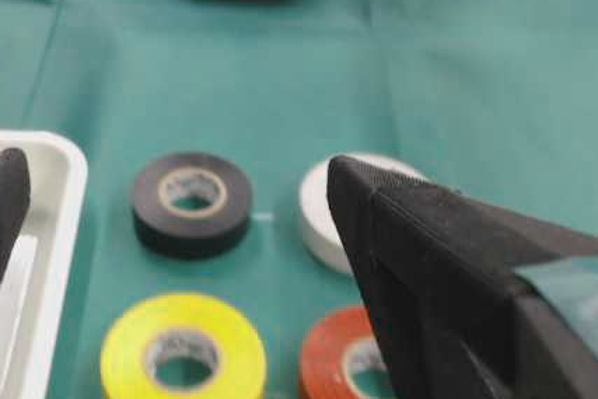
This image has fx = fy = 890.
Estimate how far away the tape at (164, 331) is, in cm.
40.7
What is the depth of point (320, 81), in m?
0.608
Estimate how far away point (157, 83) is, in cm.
60.4
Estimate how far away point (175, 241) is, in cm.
47.6
